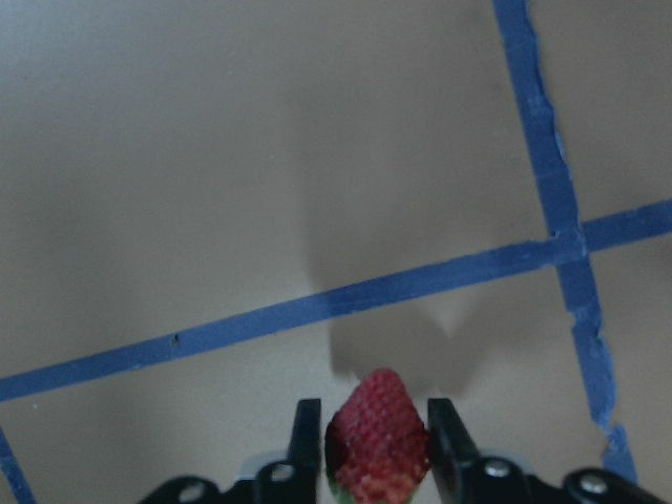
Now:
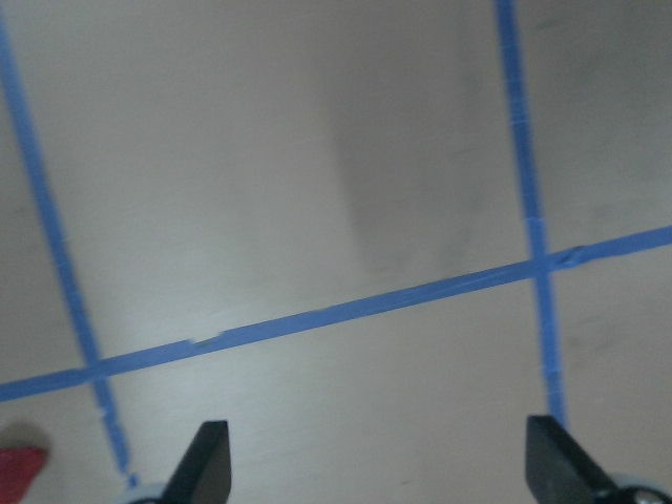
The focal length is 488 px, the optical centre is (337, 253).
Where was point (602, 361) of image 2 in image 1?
out of view
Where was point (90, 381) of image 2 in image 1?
[551, 265]
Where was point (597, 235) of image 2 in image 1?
out of view
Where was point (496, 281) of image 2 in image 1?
out of view
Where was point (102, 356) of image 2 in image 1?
[577, 217]
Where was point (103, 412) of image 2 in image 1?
[568, 320]
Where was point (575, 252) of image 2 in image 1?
out of view
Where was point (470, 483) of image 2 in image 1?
out of view
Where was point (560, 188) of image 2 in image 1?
out of view
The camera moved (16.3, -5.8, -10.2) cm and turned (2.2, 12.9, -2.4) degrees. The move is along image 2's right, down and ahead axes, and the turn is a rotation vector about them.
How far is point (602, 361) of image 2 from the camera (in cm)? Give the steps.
Match in image 1: out of view, so can't triangulate
Depth ≈ 27.2 cm
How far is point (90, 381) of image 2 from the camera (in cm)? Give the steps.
Match in image 1: (551, 265)
Lens distortion: small
Without the rotation = (551, 265) rotated by (-2.2, -12.9, 2.4) degrees = (429, 289)
Disparity in x = 429 − 90 = 339 px
Pixels from centre = 429 − 337 = 92 px
Depth = (focal length × move right − pixels from centre × move ahead) / disparity = (488 × 16.3 − 92 × (-10.2)) / 339 = (7954.4 − (-938.4)) / 339 = 8892.8 / 339 = 26.2 cm
